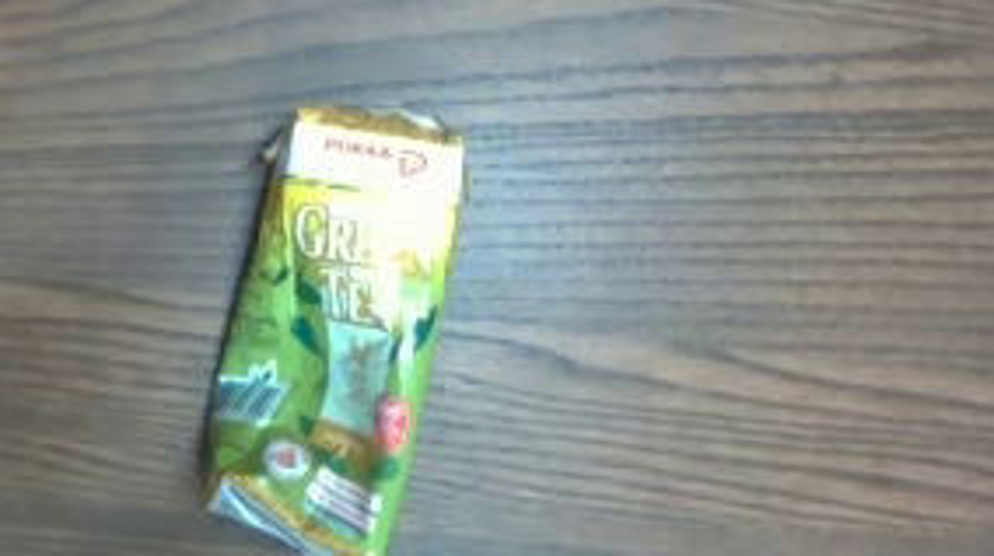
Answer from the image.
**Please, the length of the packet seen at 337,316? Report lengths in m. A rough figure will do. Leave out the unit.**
0.13

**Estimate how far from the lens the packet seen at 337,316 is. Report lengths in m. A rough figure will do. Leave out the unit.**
0.34

